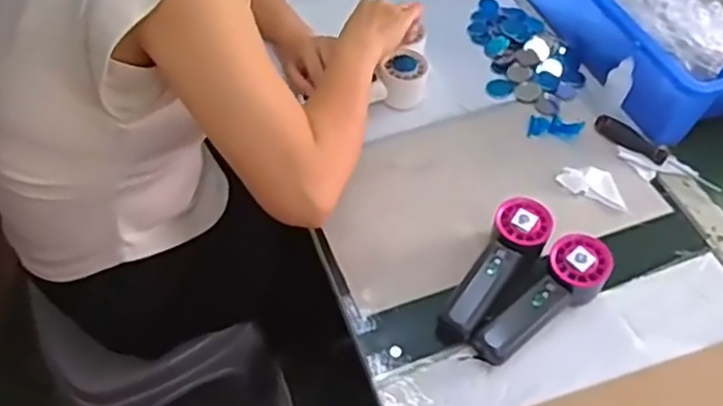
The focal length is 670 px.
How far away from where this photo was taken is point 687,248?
28.59 inches

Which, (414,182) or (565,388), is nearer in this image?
(565,388)

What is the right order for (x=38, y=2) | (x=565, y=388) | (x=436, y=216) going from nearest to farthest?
(x=38, y=2), (x=565, y=388), (x=436, y=216)

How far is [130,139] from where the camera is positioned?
0.687m

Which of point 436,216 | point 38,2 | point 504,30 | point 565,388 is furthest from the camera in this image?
point 504,30

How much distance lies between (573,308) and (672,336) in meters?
0.097

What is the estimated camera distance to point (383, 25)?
0.754 metres

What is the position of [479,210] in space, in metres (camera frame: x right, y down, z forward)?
(0.130, 0.008, 0.743)

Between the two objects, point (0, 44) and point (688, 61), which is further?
point (688, 61)

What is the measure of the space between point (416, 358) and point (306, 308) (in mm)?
531

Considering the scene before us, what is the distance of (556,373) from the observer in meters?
0.632

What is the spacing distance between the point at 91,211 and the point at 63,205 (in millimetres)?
29

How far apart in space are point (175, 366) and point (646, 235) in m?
0.630

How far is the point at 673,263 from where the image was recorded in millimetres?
714

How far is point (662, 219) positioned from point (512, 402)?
29.2 cm

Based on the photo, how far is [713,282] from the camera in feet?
2.304

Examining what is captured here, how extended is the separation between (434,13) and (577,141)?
29.6 centimetres

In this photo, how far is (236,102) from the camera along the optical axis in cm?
59.1

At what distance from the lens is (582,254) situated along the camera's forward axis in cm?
65.4

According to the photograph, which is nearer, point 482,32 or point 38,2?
point 38,2

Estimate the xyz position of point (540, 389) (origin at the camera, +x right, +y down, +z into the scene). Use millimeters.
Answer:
(166, 173, 621)

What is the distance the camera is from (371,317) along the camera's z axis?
2.150ft

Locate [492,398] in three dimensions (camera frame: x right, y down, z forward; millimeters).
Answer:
(121, 180, 618)
